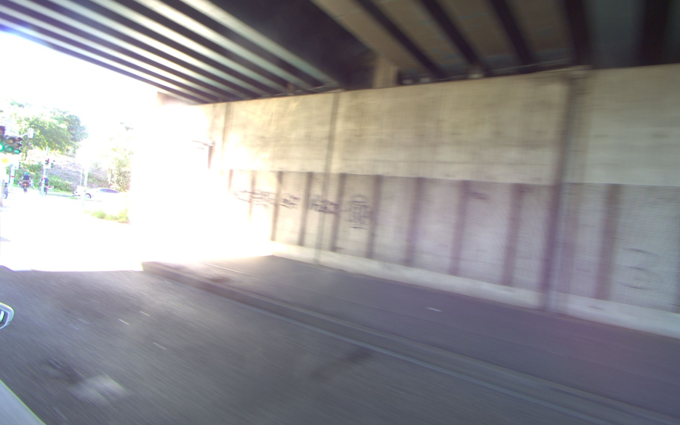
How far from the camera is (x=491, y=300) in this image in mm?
7166

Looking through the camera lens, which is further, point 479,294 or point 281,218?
point 281,218

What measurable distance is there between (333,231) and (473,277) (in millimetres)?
3676

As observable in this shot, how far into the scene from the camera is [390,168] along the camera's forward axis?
8.52 m

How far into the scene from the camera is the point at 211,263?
8.13 metres

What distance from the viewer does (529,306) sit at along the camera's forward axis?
270 inches

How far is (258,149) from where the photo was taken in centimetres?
1080

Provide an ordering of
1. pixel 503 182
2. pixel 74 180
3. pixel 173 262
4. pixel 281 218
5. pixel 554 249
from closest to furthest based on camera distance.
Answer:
pixel 554 249
pixel 503 182
pixel 173 262
pixel 281 218
pixel 74 180

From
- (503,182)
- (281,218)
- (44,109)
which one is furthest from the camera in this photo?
(44,109)

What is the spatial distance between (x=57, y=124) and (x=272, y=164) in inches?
2881

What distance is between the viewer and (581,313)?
21.1 ft

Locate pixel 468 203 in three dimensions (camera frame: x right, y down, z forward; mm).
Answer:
(2745, -395, 7547)

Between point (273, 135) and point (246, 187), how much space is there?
1826 millimetres

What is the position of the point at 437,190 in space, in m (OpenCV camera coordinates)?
(2.16, -0.68, 7.91)

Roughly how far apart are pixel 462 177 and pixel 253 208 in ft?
20.5

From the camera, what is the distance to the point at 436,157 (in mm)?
7955

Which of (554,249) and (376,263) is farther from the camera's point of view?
(376,263)

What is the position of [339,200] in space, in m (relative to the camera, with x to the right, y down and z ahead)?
(-0.06, -0.55, 9.15)

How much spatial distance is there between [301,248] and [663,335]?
769cm

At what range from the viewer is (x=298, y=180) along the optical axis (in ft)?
32.7

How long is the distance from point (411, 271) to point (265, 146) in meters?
5.74

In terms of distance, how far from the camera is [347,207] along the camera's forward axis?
910cm

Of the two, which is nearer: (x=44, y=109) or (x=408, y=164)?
(x=408, y=164)
